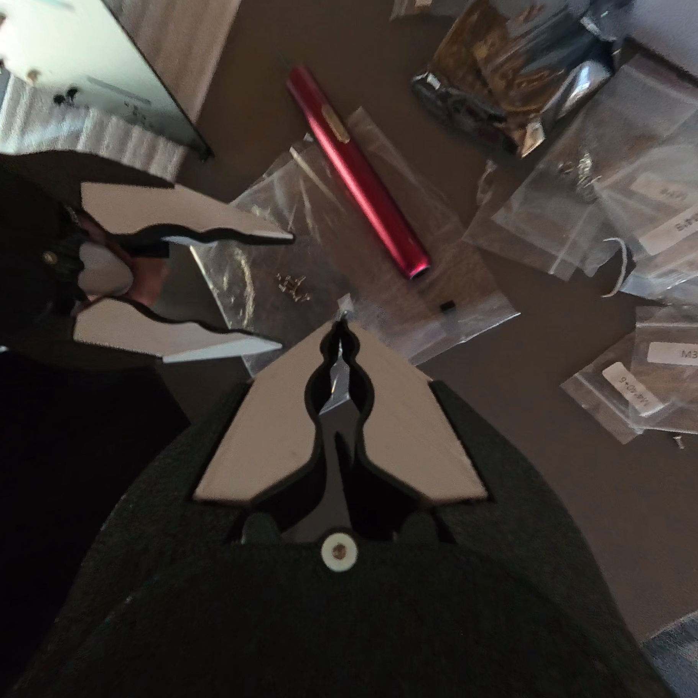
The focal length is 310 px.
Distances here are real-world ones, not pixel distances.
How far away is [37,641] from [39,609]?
0.52 inches

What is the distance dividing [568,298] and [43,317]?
26.6cm

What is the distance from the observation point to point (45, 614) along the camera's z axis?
0.488 feet

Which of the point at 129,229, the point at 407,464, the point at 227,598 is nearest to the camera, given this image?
the point at 227,598

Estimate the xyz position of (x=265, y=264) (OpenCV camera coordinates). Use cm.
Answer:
(-6.3, -6.3, 23.3)

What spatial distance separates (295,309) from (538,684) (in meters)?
0.21

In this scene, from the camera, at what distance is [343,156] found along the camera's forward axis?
19.8 centimetres

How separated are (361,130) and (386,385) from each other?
0.645 feet

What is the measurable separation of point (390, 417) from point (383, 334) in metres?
0.12

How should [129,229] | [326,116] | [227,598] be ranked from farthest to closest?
[326,116], [129,229], [227,598]

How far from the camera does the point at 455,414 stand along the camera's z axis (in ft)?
0.28

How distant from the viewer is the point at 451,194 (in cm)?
19.2

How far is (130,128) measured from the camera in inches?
10.88

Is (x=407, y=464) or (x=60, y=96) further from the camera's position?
(x=60, y=96)

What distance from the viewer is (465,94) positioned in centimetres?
17.7

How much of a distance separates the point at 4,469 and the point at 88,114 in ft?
1.05

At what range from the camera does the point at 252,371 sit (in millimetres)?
234

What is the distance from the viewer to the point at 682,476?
6.06 inches

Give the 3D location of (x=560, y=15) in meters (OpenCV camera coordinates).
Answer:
(0.101, -0.159, 0.153)

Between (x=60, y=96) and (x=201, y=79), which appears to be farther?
(x=60, y=96)

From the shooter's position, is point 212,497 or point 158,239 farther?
point 158,239

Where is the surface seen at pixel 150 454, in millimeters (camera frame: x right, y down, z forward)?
(-145, 78, 222)

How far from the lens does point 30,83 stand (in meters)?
0.30
